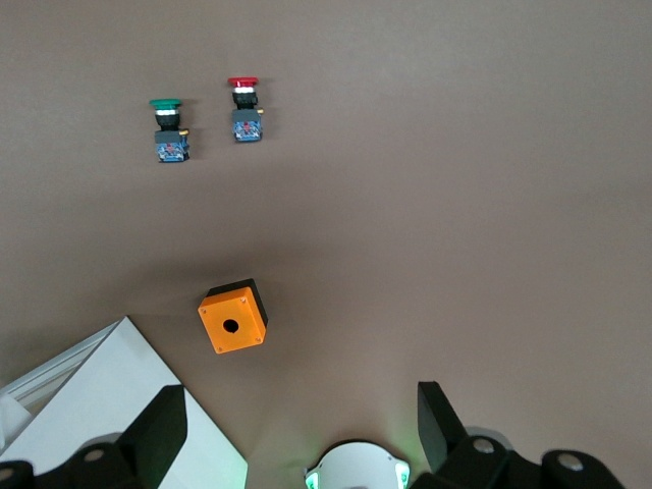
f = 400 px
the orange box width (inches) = 3.4
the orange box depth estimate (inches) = 21.6
